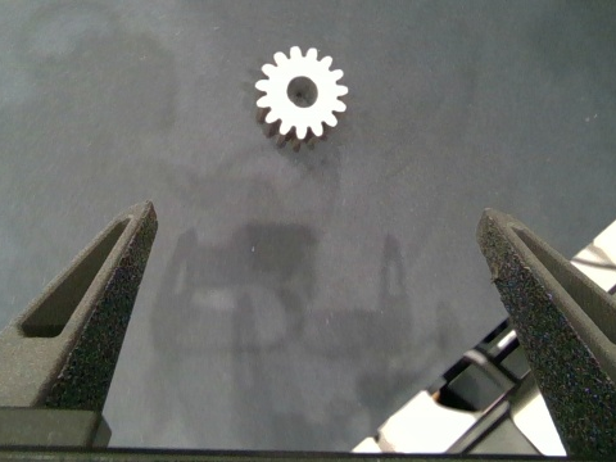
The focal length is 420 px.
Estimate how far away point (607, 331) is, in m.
0.08
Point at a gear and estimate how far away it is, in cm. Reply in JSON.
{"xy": [300, 103], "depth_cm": 20.5}
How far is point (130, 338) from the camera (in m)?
0.20
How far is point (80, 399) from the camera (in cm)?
7.8
